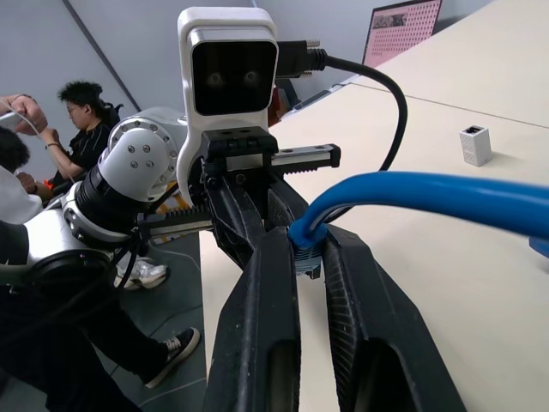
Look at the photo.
Question: the depth at the tiny white plastic coupler located at (474, 144) in centimeters? Leave out the unit.
Answer: 30.8

Question: distance camera point (239, 158)
In centimeters, please. Leave out the unit.
Answer: 15.7

Question: How far into the scene is point (247, 54), counting from the camera in centimeters? Leave out the unit.
Answer: 14.9

Question: Distance of point (238, 118) from the lens in centimeters? Leave out the unit.
Answer: 17.2

Question: which one closer to camera, point (259, 58) or point (543, 132)?
Answer: point (259, 58)

